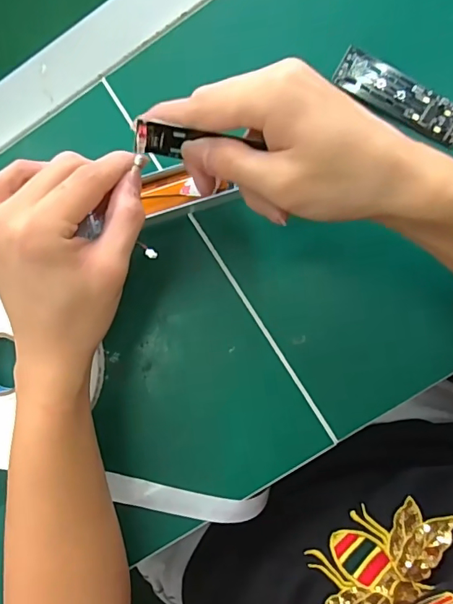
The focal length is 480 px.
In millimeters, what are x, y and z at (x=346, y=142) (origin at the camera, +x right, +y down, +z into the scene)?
(53, -71, 230)

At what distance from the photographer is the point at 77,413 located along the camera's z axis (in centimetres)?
26.3

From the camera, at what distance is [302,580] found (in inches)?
13.59

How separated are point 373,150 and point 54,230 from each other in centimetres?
15.1

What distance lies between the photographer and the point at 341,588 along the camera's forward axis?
31.9cm

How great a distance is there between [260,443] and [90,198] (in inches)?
7.82

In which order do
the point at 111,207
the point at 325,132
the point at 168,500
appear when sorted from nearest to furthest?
1. the point at 325,132
2. the point at 111,207
3. the point at 168,500

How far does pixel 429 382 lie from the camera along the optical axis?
0.337 meters

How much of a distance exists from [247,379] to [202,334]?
0.147 ft

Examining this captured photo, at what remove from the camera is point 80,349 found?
0.820 ft

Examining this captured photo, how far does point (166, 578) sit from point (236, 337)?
27.3cm

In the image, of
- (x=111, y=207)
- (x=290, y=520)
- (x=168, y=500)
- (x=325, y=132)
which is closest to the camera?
(x=325, y=132)

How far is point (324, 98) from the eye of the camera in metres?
0.234

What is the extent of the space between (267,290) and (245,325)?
0.028 m

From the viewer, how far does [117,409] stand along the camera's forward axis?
333 mm

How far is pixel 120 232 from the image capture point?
0.247m

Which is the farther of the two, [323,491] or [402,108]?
[323,491]

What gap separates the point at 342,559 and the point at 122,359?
0.680 feet

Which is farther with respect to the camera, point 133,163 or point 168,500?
point 168,500

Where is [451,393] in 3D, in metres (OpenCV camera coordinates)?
(0.218, 0.091, 0.483)

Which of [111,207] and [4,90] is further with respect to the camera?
[4,90]

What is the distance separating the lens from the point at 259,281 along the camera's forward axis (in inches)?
13.25

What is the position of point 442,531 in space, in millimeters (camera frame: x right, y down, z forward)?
(146, 157, 327)
